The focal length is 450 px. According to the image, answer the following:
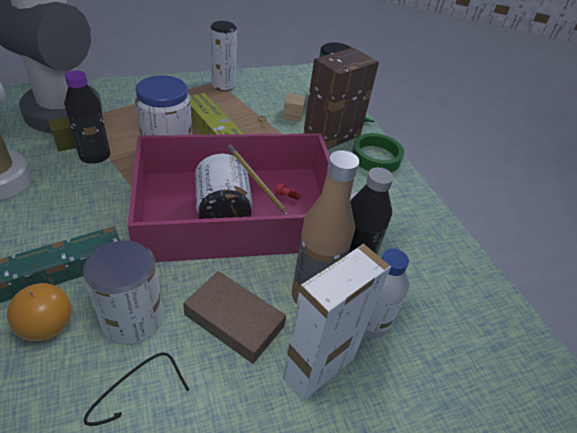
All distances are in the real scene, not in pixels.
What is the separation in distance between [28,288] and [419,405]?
46.9 centimetres

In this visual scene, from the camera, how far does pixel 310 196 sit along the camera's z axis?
29.91 inches

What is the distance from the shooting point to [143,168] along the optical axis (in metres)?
0.720

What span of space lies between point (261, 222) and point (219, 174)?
0.101 metres

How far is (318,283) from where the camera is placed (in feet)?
1.328

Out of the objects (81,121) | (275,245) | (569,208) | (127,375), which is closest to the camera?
(127,375)

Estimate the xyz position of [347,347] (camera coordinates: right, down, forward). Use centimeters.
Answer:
(6.6, 14.6, 50.1)

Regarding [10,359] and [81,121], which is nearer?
[10,359]

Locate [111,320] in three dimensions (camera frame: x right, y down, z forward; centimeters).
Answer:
(-19.7, 11.6, 50.0)

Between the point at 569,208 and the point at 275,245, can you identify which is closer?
the point at 275,245

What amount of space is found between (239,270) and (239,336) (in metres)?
0.125

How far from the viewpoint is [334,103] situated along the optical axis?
0.792 metres

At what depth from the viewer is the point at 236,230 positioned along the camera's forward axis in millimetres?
613

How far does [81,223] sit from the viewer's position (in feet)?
2.196

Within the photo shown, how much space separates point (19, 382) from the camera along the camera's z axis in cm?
49.5

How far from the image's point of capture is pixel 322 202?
491 mm

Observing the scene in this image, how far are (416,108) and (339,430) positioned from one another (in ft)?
6.913

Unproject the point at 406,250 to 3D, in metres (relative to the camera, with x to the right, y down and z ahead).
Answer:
(0.182, 0.052, 0.696)

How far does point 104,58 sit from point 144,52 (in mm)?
217

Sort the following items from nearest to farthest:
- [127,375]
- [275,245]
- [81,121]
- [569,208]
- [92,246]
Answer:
[127,375], [92,246], [275,245], [81,121], [569,208]

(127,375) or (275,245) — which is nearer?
(127,375)

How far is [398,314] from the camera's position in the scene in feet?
2.000

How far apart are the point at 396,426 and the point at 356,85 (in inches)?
21.82
